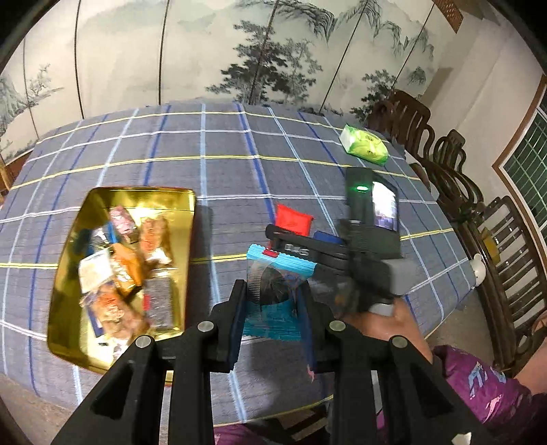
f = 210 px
How far does the camera sit from the surface at (293, 391), in centimeters?
Answer:
around 19.5 cm
How far does the counter near (225, 144) lie from the point of view of this shot, in centimeters?
Answer:
around 41.7 cm
Work out how far the surface at (400, 133) is from the camera's viewpoint. I need it in centimeters.
Answer:
around 127.0 cm
Depth reading at the surface at (409, 249), in centimeters?
Answer:
around 38.1 cm
Is the surface at (103, 179) further away from the camera than the surface at (396, 151)?
Answer:
no
